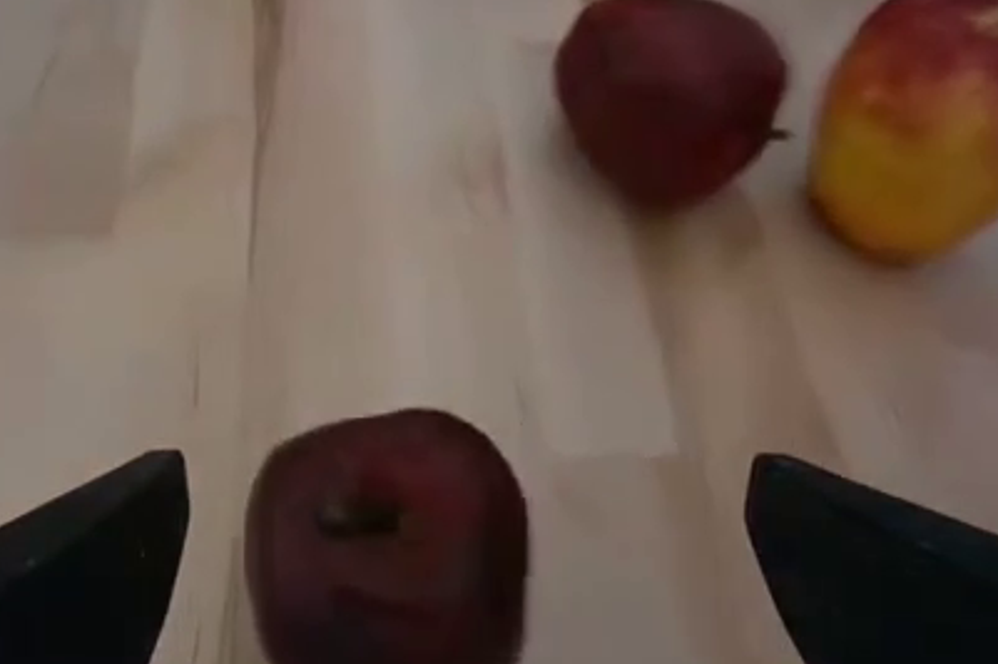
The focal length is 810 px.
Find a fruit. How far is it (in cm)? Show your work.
Location: (384, 545)
Edge pixels: (245, 564), (526, 564)
Size in pixels = 526 - 245 = 281 px
True size ≈ 5.5 cm
Depth = focal length · true size / size in pixels = 810 · 5.5 / 281 = 15.9 cm
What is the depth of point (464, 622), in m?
0.149
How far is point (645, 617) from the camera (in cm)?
21.9
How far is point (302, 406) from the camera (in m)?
0.244
